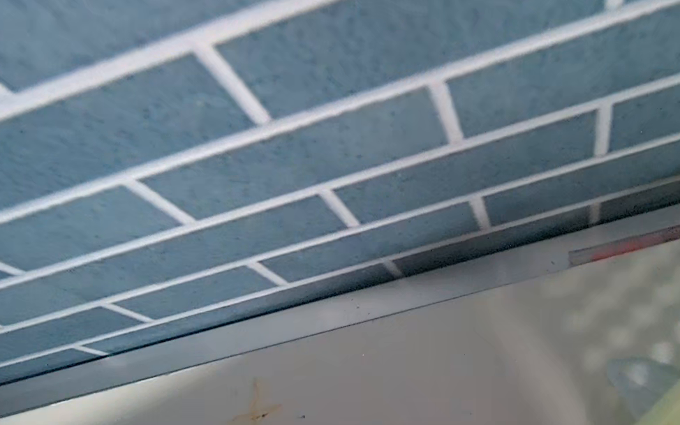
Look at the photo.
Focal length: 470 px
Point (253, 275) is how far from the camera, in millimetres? 278
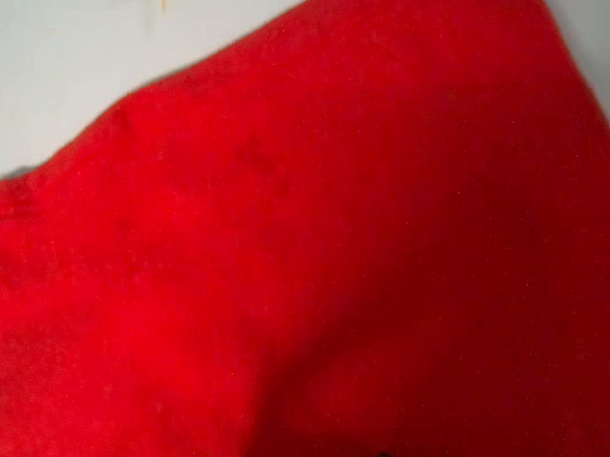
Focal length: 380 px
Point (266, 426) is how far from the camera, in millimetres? 101
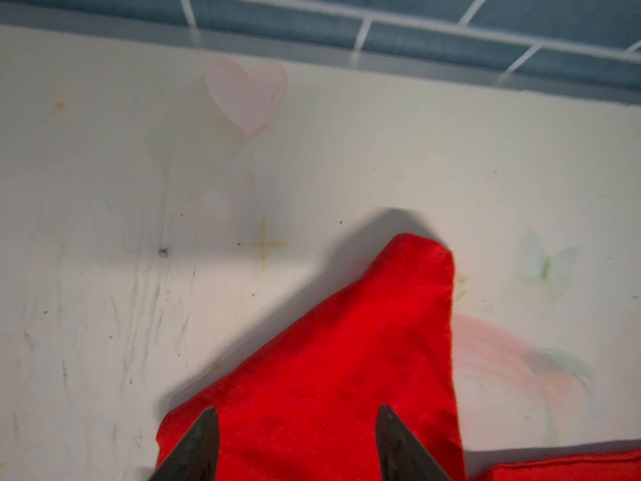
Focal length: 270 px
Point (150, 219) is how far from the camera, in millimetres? 158
